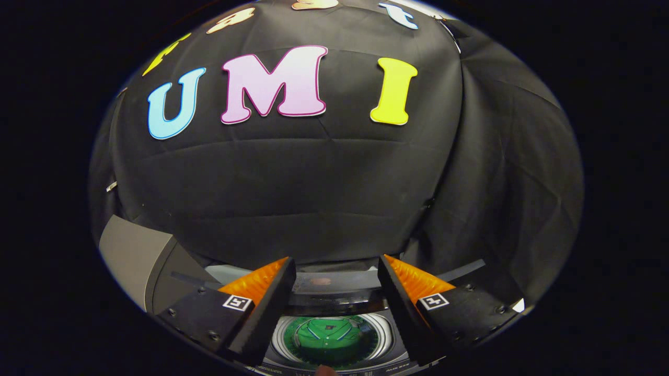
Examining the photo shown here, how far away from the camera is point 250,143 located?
50.8cm

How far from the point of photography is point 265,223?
70.3 centimetres

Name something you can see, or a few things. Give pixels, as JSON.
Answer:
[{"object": "washer", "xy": [151, 261]}, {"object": "lid", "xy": [334, 279]}, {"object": "shirt", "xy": [330, 334]}]

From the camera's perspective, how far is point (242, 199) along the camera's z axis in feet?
2.036

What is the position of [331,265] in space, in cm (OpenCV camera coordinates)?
(-3.8, 50.0, 97.7)

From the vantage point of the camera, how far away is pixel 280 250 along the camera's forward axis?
2.681ft

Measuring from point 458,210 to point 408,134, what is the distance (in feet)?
1.453

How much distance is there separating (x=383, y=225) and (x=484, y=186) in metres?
0.533

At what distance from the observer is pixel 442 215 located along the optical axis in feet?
2.386

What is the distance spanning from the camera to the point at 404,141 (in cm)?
58.9

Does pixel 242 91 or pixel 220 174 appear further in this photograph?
pixel 220 174

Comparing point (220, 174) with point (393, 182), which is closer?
point (220, 174)

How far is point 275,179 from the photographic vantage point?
60.1cm

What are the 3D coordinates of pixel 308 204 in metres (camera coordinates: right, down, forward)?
(-0.120, 0.043, 0.684)

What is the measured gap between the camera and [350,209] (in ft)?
2.415

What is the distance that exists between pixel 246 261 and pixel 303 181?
695mm

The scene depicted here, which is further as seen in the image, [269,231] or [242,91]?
[269,231]

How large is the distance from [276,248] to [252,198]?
0.352 m
